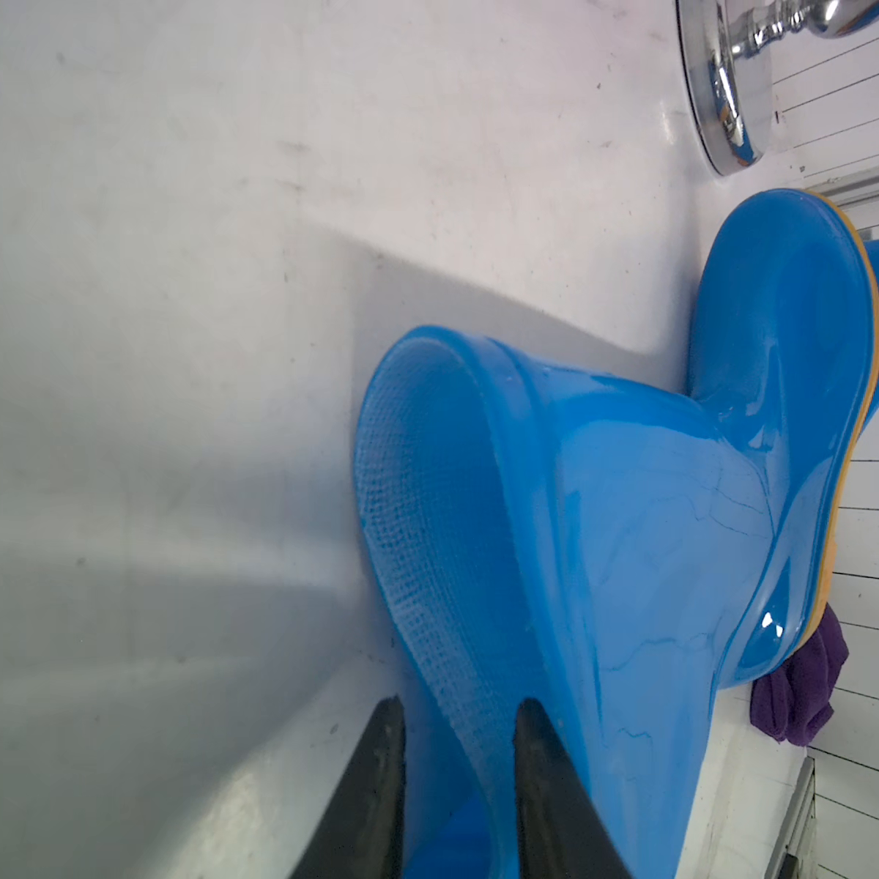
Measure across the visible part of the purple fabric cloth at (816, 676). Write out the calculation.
True size ≈ 9.8 cm
Opposite edges: (764, 732), (846, 645)
Size in the image = sqrt((846 - 764)^2 + (732 - 645)^2) = 120 px
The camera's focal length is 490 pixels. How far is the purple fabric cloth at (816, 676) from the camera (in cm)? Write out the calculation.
Depth = focal length * true size / size in the image = 490 * 9.8 / 120 = 40.0 cm
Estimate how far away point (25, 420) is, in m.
0.067
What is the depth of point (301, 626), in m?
0.101
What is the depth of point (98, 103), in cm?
7.4
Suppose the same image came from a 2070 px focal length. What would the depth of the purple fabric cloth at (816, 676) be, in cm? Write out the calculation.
Depth = focal length * true size / size in the image = 2070 * 9.8 / 120 = 169.1 cm
